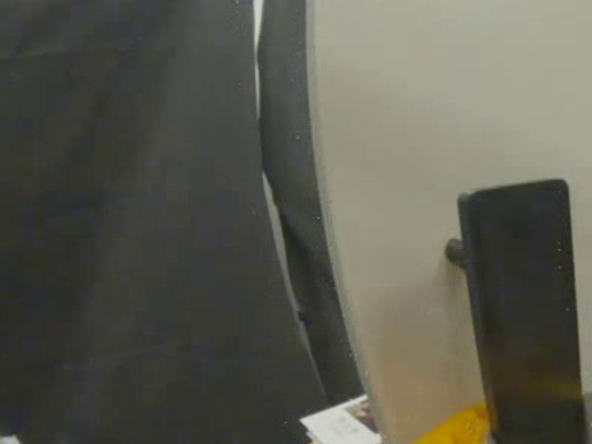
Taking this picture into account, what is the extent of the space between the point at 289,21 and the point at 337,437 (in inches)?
39.93

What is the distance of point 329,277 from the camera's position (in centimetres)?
114.2

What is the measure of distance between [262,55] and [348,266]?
46.61 inches

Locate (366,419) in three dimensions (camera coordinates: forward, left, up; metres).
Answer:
(0.749, -0.085, -0.370)

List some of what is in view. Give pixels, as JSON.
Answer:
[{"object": "door", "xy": [559, 114]}]

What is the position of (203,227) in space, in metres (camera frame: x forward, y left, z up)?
(1.109, 0.220, -0.015)

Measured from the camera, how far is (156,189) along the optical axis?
3.454 feet

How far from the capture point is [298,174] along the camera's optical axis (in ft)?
3.77

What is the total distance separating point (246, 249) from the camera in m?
1.16

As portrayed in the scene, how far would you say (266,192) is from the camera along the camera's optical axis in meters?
1.22

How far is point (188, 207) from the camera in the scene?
108.8 centimetres

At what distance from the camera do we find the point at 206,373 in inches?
43.03

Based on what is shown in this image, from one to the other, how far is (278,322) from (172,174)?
1.539ft

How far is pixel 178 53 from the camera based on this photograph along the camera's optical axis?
105.4 centimetres
